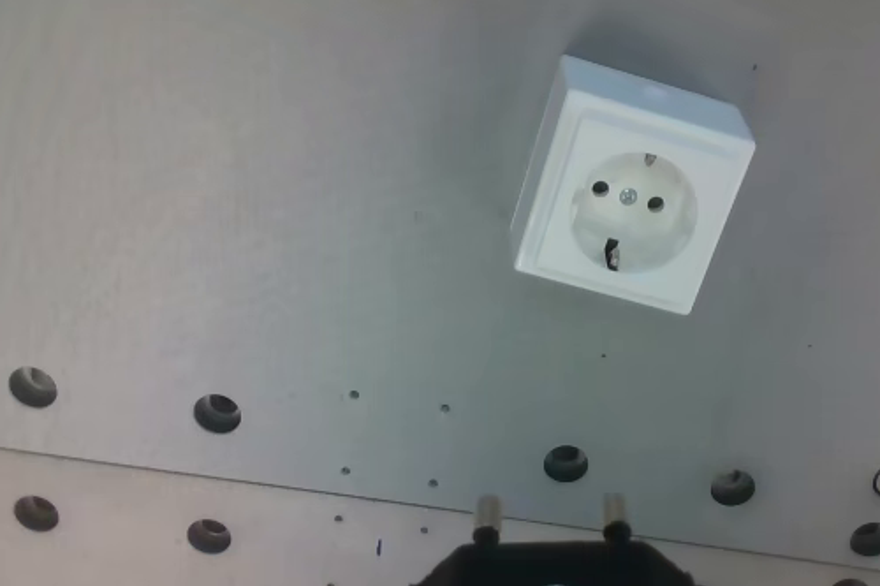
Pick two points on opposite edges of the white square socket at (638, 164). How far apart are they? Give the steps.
Real size ≈ 7.1 cm
Edge pixels: (600, 293), (662, 85)
Apparent size = √((662 - 600)² + (293 - 85)²) = 217 px
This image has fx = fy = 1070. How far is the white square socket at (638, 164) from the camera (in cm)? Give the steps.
Distance from the camera = focal length × real size / apparent size = 1070 × 7.1 / 217 = 35.0 cm
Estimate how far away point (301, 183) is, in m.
0.380
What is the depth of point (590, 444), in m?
0.430
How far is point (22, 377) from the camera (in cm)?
41.8
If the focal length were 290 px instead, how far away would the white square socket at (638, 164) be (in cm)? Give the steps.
Distance from the camera = focal length × real size / apparent size = 290 × 7.1 / 217 = 9.5 cm
